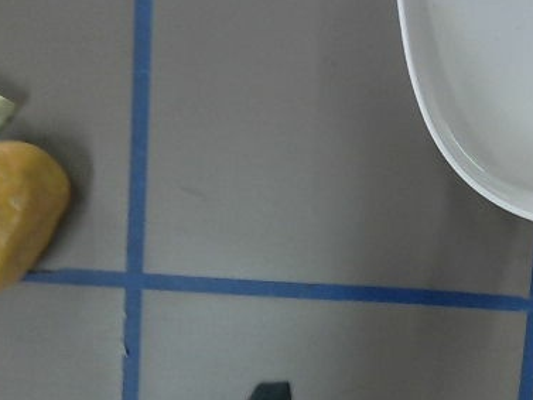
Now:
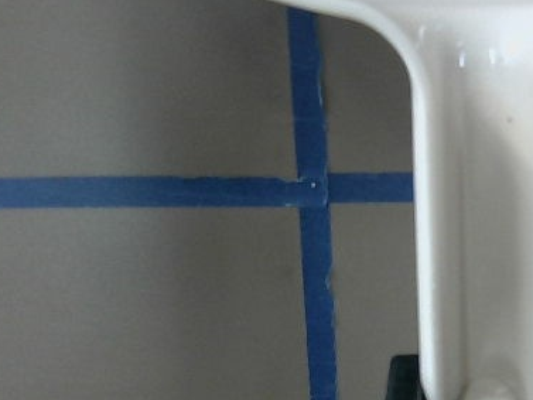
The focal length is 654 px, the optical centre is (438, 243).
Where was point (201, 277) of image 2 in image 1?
[472, 346]
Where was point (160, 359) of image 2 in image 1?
[443, 389]
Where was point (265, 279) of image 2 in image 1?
[505, 349]
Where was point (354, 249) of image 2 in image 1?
out of view
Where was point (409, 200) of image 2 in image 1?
out of view
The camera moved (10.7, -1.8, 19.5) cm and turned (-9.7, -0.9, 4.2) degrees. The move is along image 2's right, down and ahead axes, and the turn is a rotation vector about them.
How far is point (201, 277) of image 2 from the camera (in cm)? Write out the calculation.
Same point in image 1: (472, 346)
Lens distortion: small
Corrected for the turn = (472, 346) rotated by (9.7, 0.9, -4.2) degrees = (485, 231)
Disparity in x = 485 - 201 = 284 px
Pixels from centre = 485 - 438 = 47 px
Depth = (focal length * move right - pixels from centre * move ahead) / disparity = (654 * 10.7 - 47 * 19.5) / 284 = (6997.8 - 916.5) / 284 = 6081.3 / 284 = 21.4 cm
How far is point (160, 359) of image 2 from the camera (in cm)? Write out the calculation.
Same point in image 1: (443, 389)
Lens distortion: small
Corrected for the turn = (443, 389) rotated by (9.7, 0.9, -4.2) degrees = (459, 275)
Disparity in x = 459 - 160 = 299 px
Pixels from centre = 459 - 438 = 21 px
Depth = (focal length * move right - pixels from centre * move ahead) / disparity = (654 * 10.7 - 21 * 19.5) / 299 = (6997.8 - 409.5) / 299 = 6588.3 / 299 = 22.0 cm
